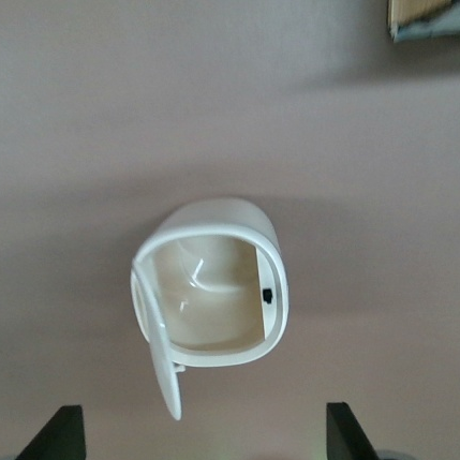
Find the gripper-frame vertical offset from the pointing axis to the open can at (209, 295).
Shift 1.3 inches down.
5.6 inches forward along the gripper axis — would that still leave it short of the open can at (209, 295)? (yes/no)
yes
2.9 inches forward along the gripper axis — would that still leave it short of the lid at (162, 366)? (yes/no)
yes
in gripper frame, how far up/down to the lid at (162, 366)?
Move the gripper 2.1 inches down.
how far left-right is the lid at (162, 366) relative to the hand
Something like 1.9 inches left.
